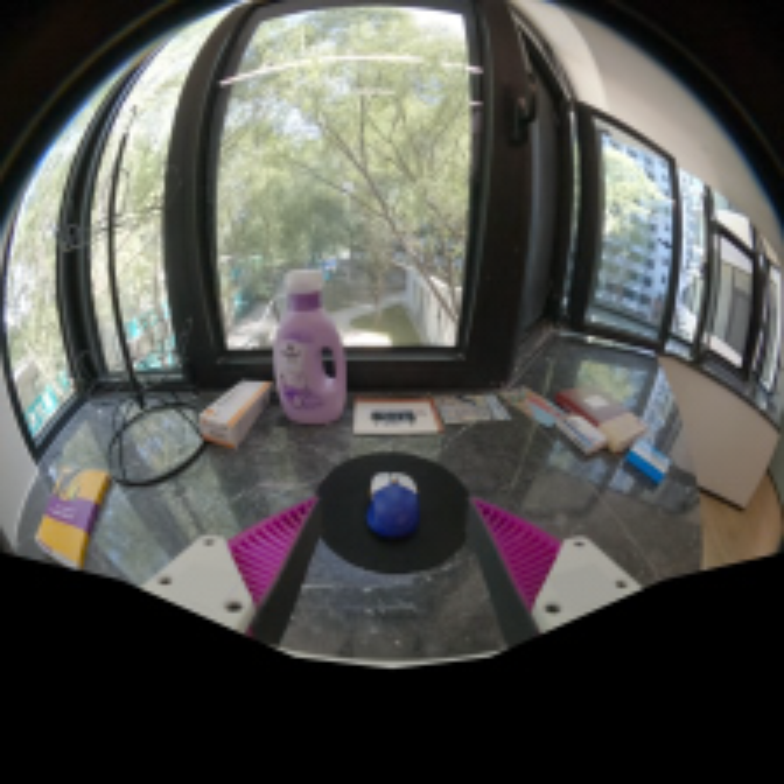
- the pink bottle at pixel 309,397 physical width: 11 centimetres
